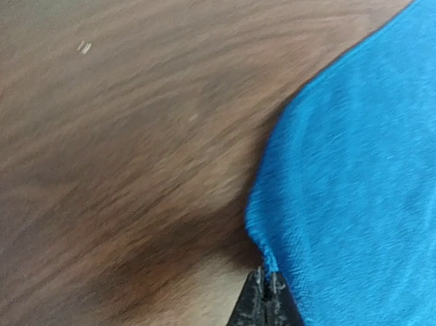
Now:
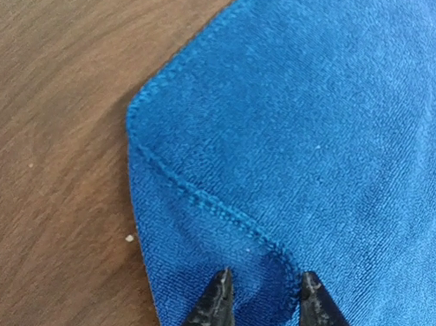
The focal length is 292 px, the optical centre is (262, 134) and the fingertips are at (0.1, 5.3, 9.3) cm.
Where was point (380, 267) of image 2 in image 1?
[413, 245]
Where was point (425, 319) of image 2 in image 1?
[429, 295]
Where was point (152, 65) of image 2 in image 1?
[303, 73]
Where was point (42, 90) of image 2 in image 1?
[215, 59]
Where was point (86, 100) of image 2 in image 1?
[254, 81]
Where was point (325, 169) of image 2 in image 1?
[392, 172]
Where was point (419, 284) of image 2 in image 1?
[430, 267]
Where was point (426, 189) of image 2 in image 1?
out of view
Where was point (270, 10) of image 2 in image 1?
[373, 61]
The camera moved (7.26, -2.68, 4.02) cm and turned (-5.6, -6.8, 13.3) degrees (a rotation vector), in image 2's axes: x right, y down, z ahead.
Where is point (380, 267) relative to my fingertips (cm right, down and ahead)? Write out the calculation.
Same point in image 1: (413, 245)
Lens distortion: too large to triangulate
Depth by eye ≈ 10.8 cm
Right of the camera ≈ 5.0 cm
Down from the camera ≈ 5.7 cm
From the fingertips = (right, down, depth) − fingertips = (5.0, 5.7, 10.8) − (0.1, 5.3, 9.3) = (4.9, 0.4, 1.5) cm
Would the fingertips close on that exact spot? maybe
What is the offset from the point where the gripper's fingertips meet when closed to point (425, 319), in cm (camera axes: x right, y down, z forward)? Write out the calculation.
Same point in image 1: (429, 295)
Lens distortion: too large to triangulate
Depth by eye ≈ 10.8 cm
Right of the camera ≈ 8.0 cm
Down from the camera ≈ 9.1 cm
From the fingertips = (right, down, depth) − fingertips = (8.0, 9.1, 10.8) − (0.1, 5.3, 9.3) = (7.9, 3.8, 1.5) cm
Would the fingertips close on that exact spot? no
